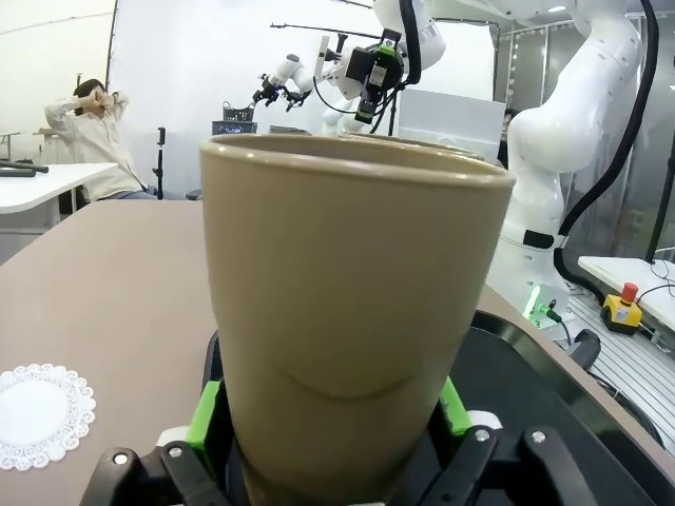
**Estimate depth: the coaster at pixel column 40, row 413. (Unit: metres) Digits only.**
0.17

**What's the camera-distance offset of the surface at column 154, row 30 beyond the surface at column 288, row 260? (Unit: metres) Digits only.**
2.49

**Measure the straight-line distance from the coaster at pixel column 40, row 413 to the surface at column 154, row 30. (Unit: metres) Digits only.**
3.38

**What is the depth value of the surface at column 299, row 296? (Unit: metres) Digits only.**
0.07

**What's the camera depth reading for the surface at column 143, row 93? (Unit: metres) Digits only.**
2.70

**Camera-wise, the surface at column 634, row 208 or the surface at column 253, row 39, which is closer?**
surface at column 634, row 208

